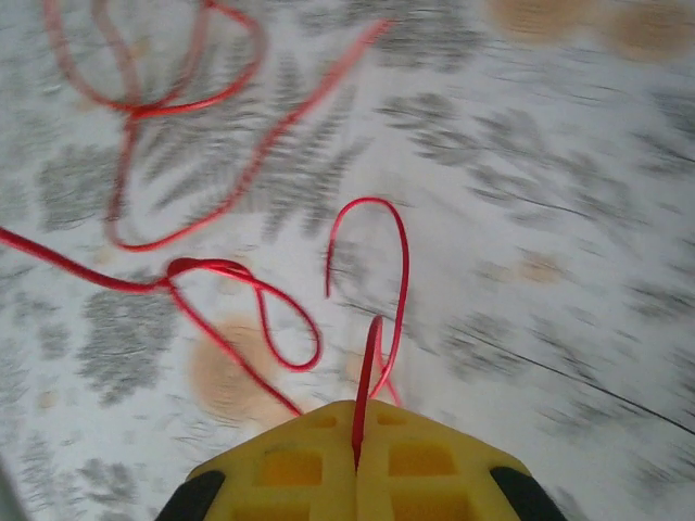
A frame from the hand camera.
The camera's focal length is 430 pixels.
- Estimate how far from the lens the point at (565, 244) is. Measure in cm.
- 14.4 cm
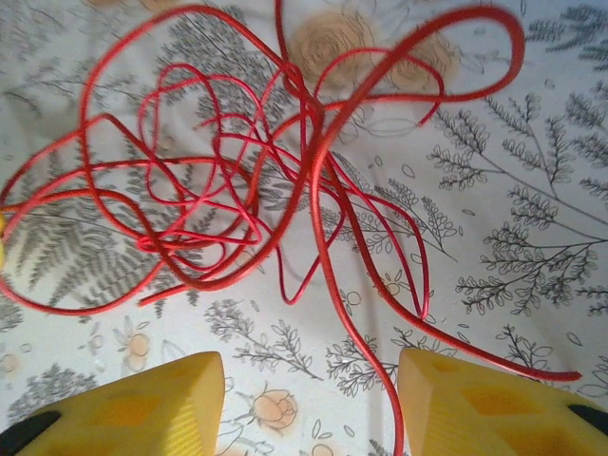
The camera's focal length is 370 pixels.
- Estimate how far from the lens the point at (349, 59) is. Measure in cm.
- 16.9 cm
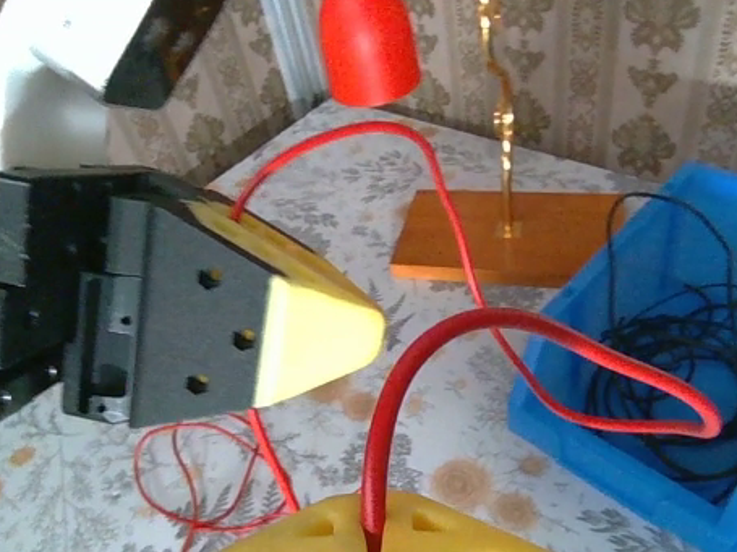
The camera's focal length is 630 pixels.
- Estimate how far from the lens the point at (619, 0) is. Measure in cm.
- 59.5 cm
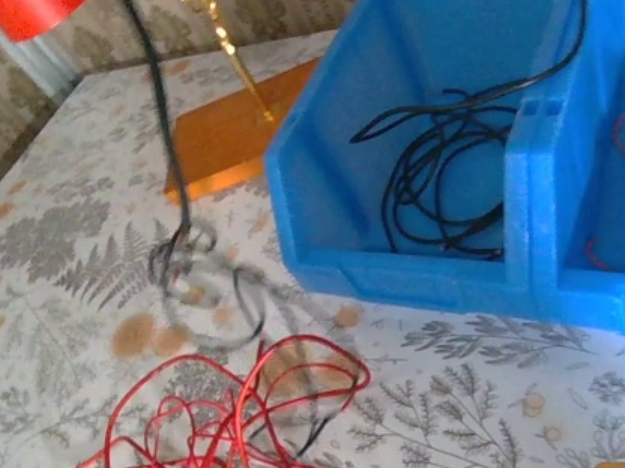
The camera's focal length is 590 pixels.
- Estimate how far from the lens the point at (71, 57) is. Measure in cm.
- 88.0 cm
